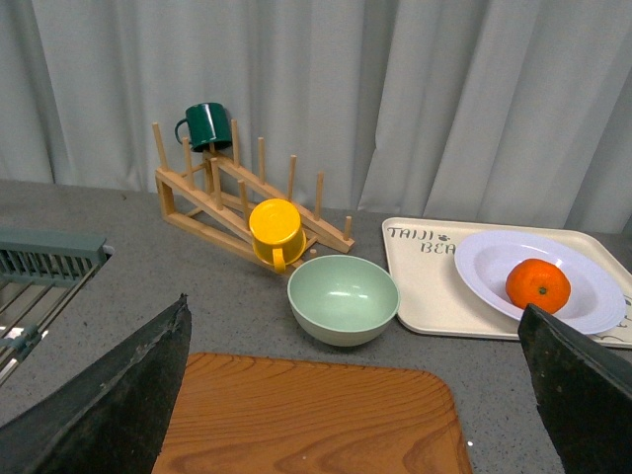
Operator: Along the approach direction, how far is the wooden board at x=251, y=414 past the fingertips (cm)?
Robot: 17.0 cm in the pointing direction.
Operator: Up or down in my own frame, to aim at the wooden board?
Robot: I'd say down.
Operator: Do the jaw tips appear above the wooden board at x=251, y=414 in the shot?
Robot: Yes.
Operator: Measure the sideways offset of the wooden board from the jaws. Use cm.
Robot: 7.3 cm to the left, roughly.
